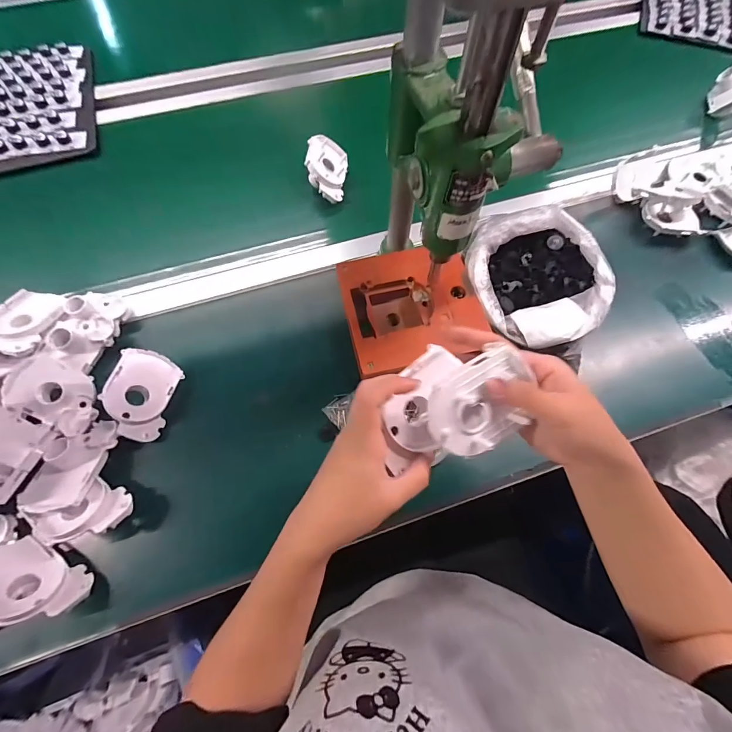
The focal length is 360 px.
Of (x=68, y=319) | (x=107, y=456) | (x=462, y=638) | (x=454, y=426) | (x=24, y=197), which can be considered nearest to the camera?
(x=454, y=426)

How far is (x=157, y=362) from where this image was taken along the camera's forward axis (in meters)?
0.435

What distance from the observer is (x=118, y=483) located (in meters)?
0.388

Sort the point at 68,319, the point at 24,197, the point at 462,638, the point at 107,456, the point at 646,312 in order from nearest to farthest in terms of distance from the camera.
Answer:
the point at 462,638 → the point at 107,456 → the point at 68,319 → the point at 646,312 → the point at 24,197

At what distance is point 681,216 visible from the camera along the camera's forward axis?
1.735ft

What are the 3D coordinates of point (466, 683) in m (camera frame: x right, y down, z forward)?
(0.074, 0.235, 0.268)

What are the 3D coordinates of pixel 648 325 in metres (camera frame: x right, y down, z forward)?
(0.384, -0.055, 0.492)

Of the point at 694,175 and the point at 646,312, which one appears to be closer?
the point at 646,312

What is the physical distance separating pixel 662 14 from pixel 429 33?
2.910 ft

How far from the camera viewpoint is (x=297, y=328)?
49.5cm

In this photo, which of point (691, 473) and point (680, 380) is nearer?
point (680, 380)

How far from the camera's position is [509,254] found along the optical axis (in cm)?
47.4

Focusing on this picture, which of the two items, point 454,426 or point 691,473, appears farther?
point 691,473

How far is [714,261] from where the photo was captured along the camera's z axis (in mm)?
523

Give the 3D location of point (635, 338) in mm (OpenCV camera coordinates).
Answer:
(364, -38, 488)

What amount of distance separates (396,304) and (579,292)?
0.224 meters

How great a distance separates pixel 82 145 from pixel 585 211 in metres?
0.848

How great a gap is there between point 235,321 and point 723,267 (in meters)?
0.698

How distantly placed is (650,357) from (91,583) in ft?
2.265

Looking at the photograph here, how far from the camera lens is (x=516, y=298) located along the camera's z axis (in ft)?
1.453

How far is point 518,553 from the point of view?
48.8cm

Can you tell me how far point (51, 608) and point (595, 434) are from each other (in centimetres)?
48.8

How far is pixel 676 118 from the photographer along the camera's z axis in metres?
0.706
